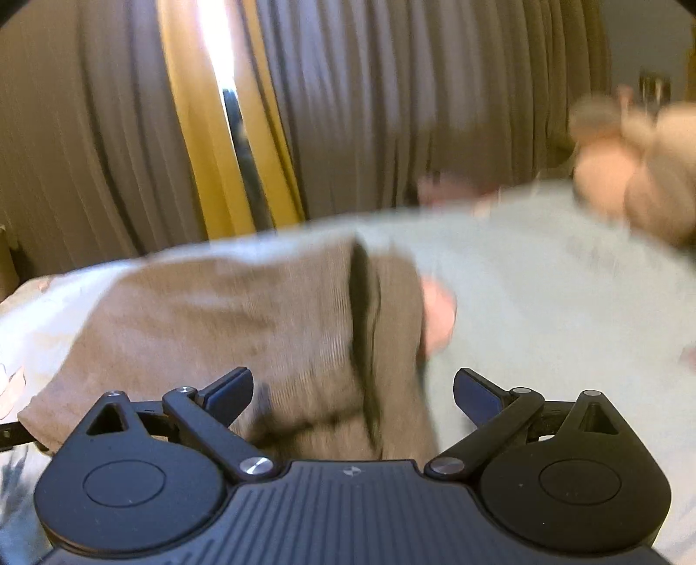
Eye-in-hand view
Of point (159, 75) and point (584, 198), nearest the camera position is point (584, 198).
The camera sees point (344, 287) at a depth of 0.195m.
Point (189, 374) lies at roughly 0.211m from the camera.
